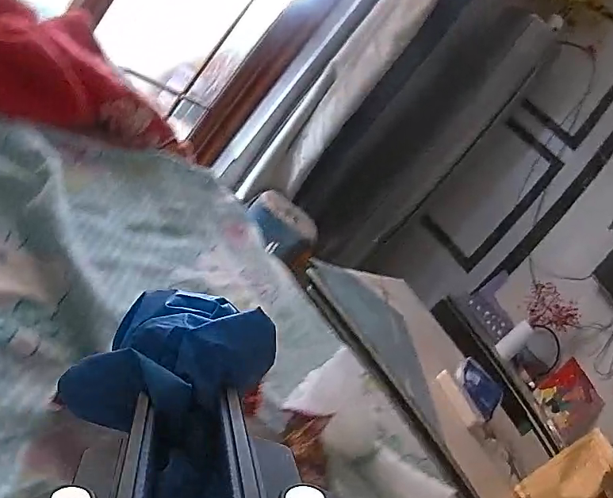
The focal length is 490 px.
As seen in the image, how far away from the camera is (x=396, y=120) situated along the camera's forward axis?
2.40 m

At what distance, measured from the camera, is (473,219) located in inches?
102.04

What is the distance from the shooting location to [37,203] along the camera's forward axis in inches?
9.93

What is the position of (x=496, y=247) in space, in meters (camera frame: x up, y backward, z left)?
(0.024, -2.515, -1.038)

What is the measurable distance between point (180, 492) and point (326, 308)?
92.7 cm

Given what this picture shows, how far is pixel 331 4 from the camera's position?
195.4 centimetres

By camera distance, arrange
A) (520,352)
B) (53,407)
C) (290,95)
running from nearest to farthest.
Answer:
(53,407)
(290,95)
(520,352)

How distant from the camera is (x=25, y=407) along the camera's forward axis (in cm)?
16.8

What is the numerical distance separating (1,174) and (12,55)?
0.14 metres

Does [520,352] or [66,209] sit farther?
[520,352]

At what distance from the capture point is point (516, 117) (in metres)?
2.51

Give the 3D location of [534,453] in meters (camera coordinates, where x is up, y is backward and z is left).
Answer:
(-0.624, -1.381, -0.789)

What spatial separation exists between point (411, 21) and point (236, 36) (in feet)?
2.40

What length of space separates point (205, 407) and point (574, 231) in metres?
2.62

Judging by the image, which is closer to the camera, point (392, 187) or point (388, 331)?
point (388, 331)

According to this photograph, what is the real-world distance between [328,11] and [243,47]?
0.41m

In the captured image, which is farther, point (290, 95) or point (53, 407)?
point (290, 95)

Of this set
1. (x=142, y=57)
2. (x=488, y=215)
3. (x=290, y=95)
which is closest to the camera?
(x=142, y=57)

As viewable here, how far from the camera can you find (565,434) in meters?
2.07

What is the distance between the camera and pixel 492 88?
225.8 cm

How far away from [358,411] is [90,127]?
32.9cm

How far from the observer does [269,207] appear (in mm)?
1961

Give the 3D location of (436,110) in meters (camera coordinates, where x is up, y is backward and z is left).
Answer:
(0.698, -2.372, -0.687)
